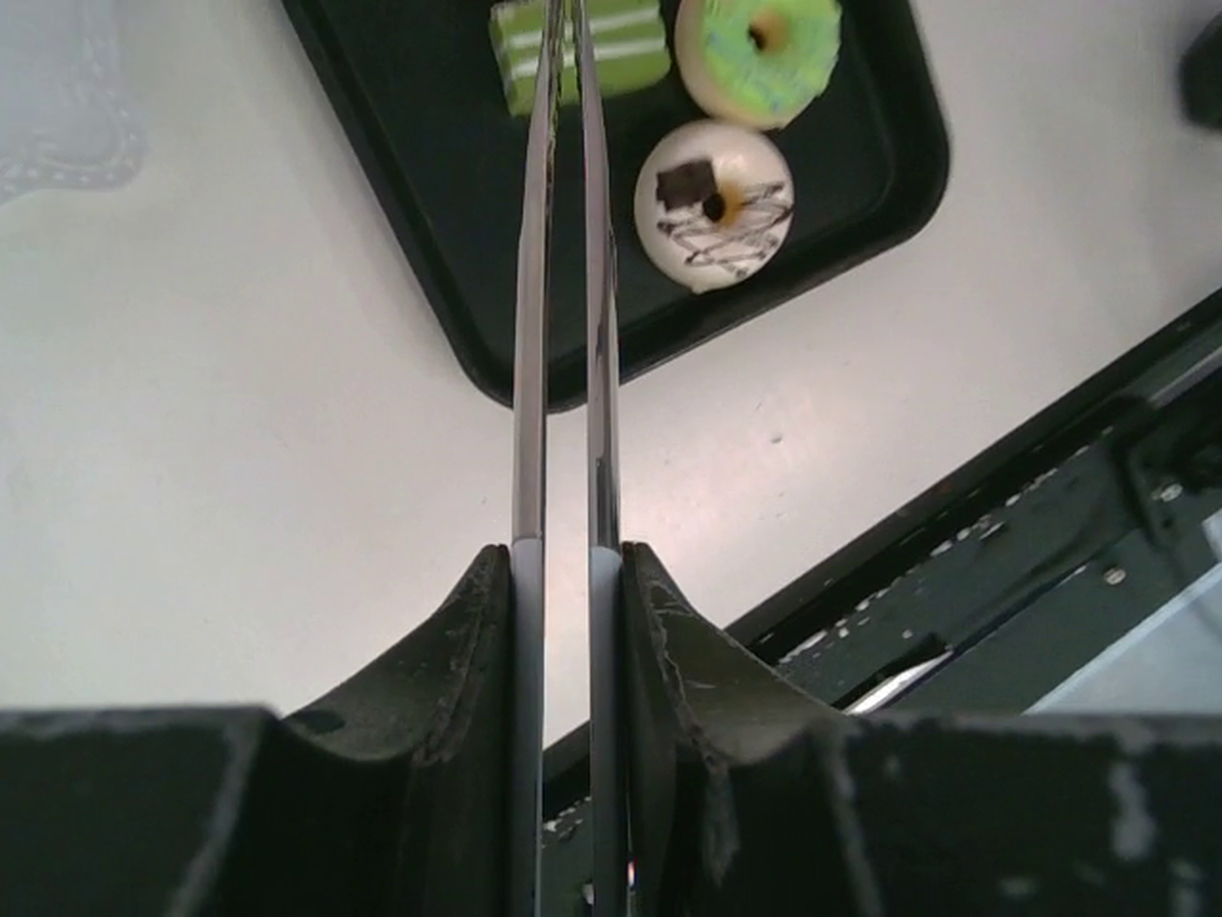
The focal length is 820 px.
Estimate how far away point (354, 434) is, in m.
0.348
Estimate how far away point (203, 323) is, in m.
0.325
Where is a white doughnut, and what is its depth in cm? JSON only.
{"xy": [716, 180], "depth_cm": 33.5}
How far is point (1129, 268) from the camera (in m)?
0.429
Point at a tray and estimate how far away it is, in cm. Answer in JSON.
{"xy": [401, 52], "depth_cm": 32.3}
